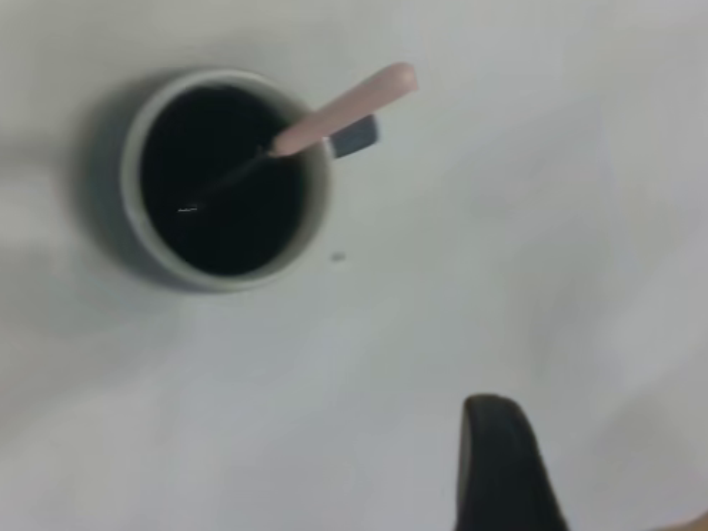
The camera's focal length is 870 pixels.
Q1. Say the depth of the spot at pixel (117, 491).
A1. 40.5 cm or so.

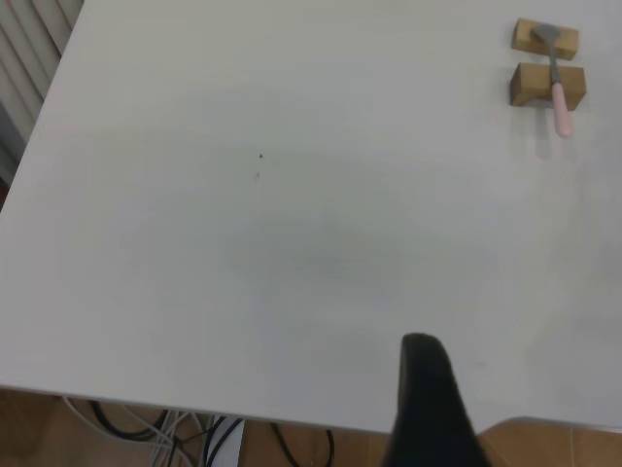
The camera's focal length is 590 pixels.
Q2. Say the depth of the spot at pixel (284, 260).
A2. 52.1 cm or so.

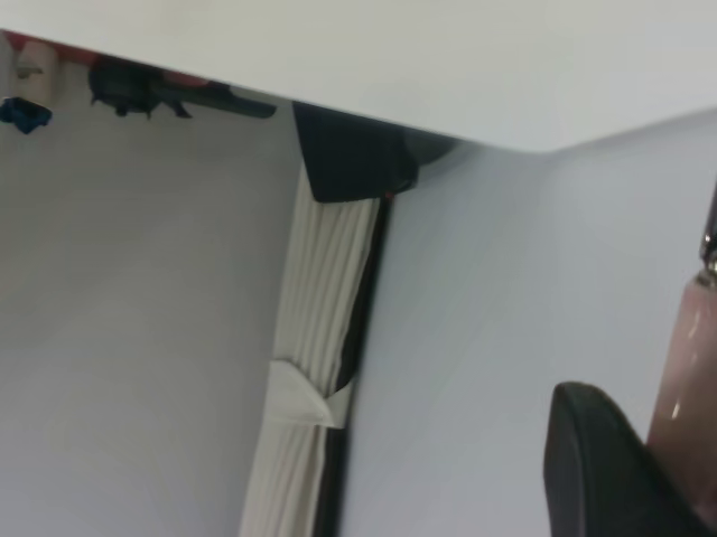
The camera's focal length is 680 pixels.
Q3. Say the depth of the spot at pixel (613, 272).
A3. 52.5 cm or so.

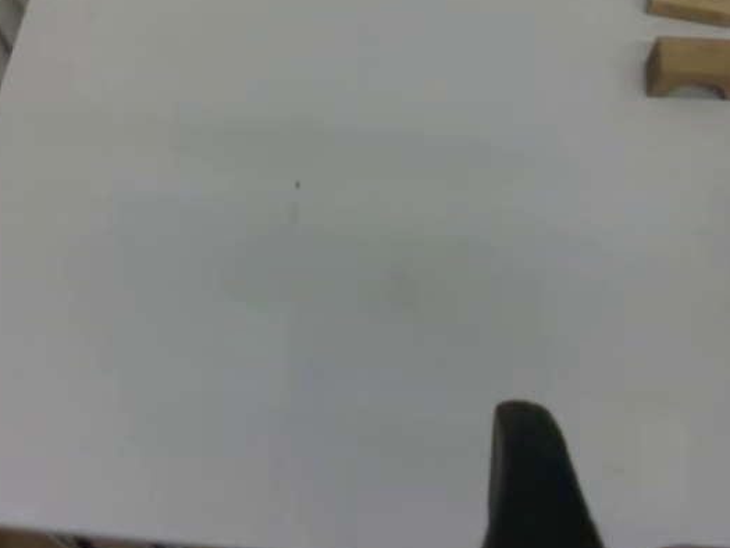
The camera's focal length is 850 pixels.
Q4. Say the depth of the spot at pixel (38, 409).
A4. 51.4 cm or so.

